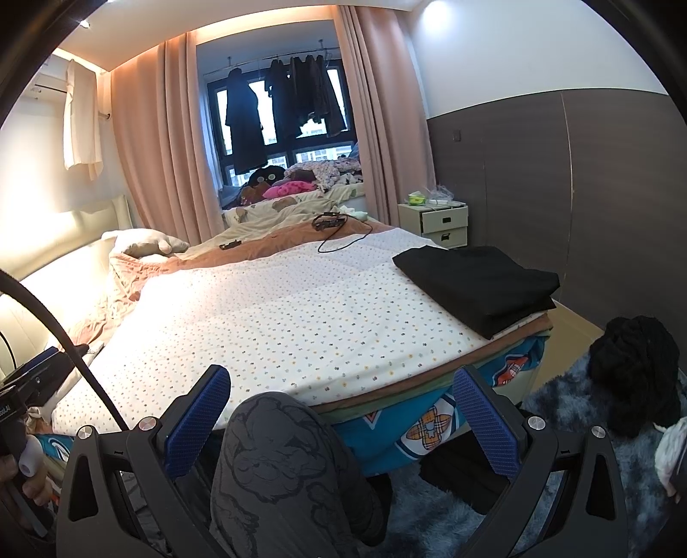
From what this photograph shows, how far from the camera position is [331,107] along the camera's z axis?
227.1cm

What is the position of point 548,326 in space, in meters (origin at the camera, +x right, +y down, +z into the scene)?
(0.483, 0.094, 0.466)

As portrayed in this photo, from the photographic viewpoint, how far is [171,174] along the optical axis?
1.736 metres

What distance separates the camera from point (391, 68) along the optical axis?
6.233 feet

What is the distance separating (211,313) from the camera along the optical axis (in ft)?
2.425

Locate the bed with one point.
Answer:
[279, 326]

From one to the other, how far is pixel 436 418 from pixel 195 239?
210.2cm

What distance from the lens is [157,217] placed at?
1.835 m

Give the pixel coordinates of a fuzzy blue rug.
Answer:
[554, 399]

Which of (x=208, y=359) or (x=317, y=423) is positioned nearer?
(x=317, y=423)

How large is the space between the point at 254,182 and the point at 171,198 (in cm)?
86.9

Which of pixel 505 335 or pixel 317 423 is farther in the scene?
pixel 505 335

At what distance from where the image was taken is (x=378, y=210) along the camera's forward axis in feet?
7.577

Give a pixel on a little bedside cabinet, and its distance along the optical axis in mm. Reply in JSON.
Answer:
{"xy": [438, 223], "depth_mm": 2032}

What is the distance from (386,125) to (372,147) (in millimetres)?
281

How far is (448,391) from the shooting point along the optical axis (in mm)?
465

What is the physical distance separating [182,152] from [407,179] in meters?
1.989

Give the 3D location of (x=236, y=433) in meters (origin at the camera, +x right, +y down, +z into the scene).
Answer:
(-0.110, 0.160, 0.244)

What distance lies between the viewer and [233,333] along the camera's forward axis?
0.599 metres

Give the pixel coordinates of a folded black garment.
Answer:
(476, 279)

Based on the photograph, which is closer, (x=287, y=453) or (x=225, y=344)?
(x=287, y=453)
